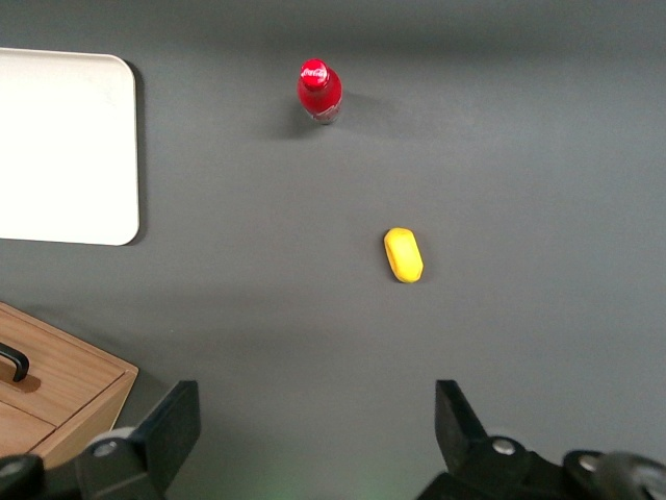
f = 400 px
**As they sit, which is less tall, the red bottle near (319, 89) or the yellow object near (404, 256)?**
The yellow object

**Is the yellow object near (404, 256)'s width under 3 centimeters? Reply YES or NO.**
NO

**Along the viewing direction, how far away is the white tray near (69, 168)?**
Approximately 58.4 centimeters

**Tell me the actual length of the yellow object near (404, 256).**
Approximately 7.9 centimeters

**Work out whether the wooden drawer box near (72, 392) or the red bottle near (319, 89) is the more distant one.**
The wooden drawer box

